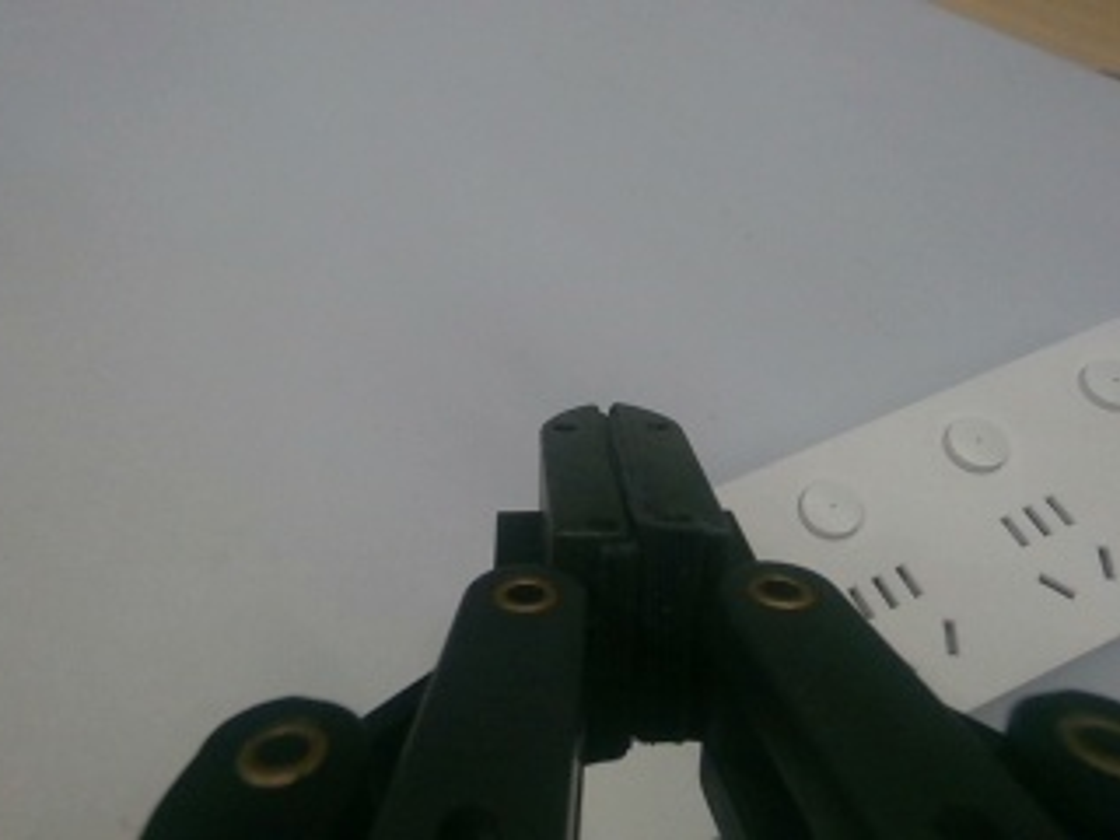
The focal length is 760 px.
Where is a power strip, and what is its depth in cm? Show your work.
Location: (1030, 512)
Edges: (966, 386), (1079, 654)
Size in the image = sqrt((1079 - 966)**2 + (654 - 386)**2) = 291 px
Actual size ~ 6.8 cm
Depth = focal length * actual size / size in the image = 760 * 6.8 / 291 = 17.8 cm
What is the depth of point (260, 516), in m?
0.223
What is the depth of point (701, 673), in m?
0.075
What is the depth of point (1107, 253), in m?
0.254
